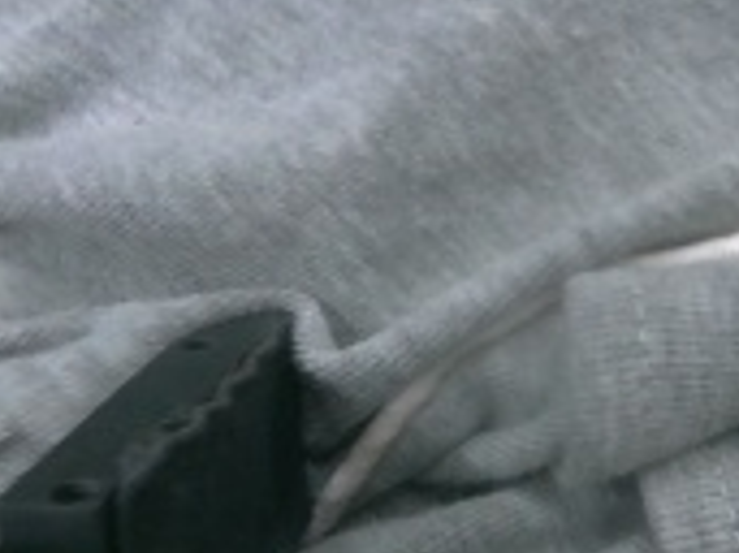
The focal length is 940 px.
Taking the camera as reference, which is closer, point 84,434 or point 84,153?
point 84,434

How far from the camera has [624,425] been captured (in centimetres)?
7.3

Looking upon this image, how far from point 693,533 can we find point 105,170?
0.07 m

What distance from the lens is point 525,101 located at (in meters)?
0.09

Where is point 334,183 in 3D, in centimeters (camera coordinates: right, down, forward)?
(-0.3, -0.9, 9.3)

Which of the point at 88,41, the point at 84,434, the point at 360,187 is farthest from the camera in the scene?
the point at 88,41

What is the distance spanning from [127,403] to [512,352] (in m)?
0.03

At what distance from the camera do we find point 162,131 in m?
0.11

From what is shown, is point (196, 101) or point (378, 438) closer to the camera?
point (378, 438)

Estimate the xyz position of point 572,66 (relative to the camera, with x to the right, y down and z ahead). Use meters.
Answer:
(0.020, -0.021, 0.092)

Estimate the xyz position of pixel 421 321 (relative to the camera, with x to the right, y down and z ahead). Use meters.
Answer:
(0.005, 0.004, 0.085)

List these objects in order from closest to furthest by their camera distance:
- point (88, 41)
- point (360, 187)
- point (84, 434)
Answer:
point (84, 434) → point (360, 187) → point (88, 41)

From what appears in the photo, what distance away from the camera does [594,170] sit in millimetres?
88

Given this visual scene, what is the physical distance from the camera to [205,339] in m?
0.09

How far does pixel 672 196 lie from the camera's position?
80 millimetres

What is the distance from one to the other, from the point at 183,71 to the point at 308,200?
28 millimetres

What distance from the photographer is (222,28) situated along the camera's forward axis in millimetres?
113

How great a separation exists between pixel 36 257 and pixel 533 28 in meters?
0.06

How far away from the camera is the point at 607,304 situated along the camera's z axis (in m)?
0.07

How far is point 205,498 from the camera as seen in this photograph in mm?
72

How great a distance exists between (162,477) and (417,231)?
35 millimetres

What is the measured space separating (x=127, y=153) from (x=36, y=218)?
11 millimetres
